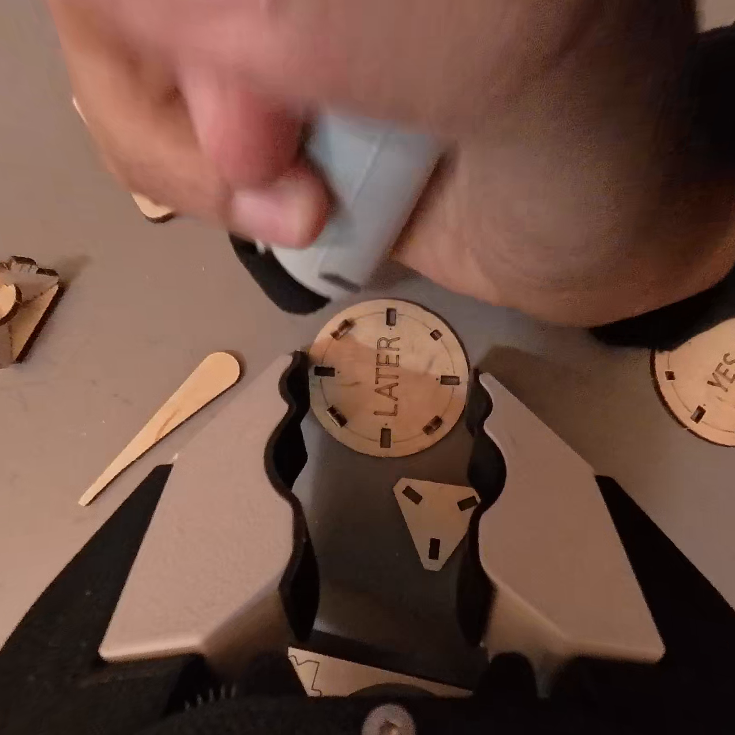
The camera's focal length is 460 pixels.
The round wooden disc near column 387, row 377 has a depth from the camera of 15.2 centimeters.
Judging by eye, point column 401, row 250 is 10.2 centimeters from the camera.
Judging by eye, point column 337, row 497 is 14.1 centimeters from the camera.
Of point column 291, row 472 and point column 687, row 218, the one with the larger depth is point column 291, row 472.
Comparing how far point column 115, row 436 and point column 728, row 258 are from the camera, the farther is point column 115, row 436.
